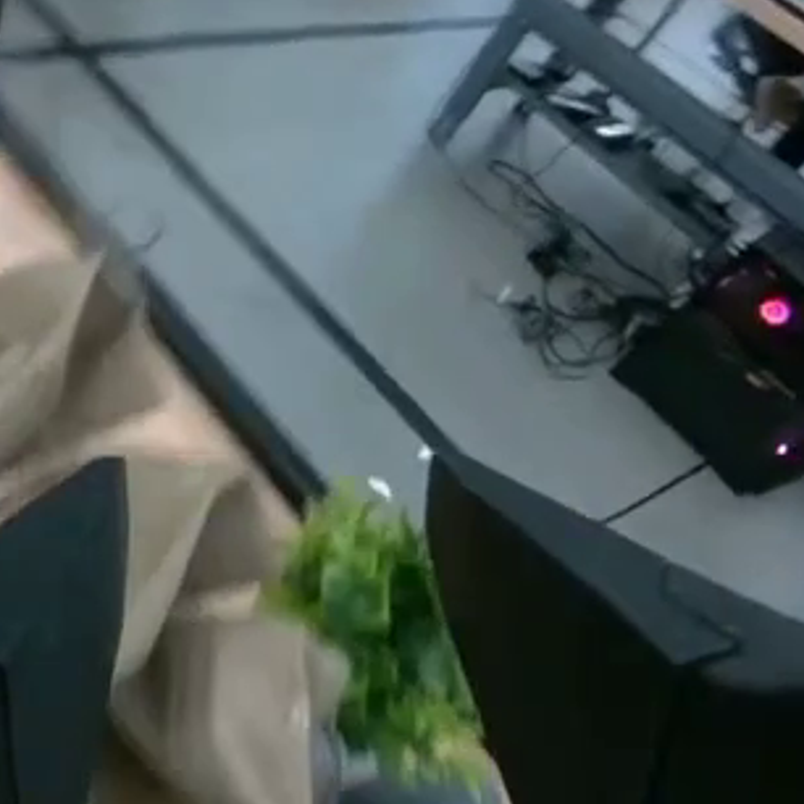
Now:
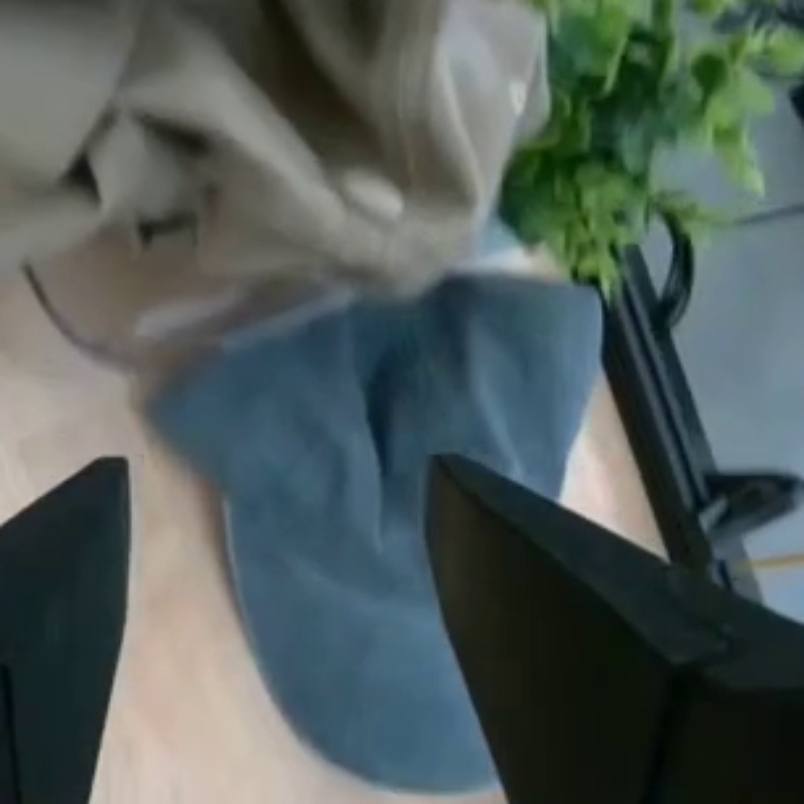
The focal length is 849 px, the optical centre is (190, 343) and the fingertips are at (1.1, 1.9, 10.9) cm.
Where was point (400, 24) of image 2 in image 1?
[184, 699]
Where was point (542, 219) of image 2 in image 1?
[387, 742]
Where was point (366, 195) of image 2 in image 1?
out of view
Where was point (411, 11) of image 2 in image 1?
[188, 691]
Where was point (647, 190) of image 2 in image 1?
[454, 704]
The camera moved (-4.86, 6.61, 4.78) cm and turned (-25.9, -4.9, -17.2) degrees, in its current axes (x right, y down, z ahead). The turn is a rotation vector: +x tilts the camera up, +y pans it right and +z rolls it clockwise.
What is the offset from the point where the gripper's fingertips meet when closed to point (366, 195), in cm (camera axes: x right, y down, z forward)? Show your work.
Same point in image 1: out of view, so can't triangulate
Estimated depth ≈ 19.3 cm
Right of the camera = (x - centre x) × depth / focal length = (366 - 190) × 19.3 / 849 = 4.0 cm
Down from the camera = (y - centre y) × depth / focal length = (195 - 343) × 19.3 / 849 = -3.4 cm
Offset = (right, down, depth) - fingertips = (4.0, -3.4, 19.3) - (1.1, 1.9, 10.9) = (2.9, -5.3, 8.4) cm
Is that point where the fingertips would close? no
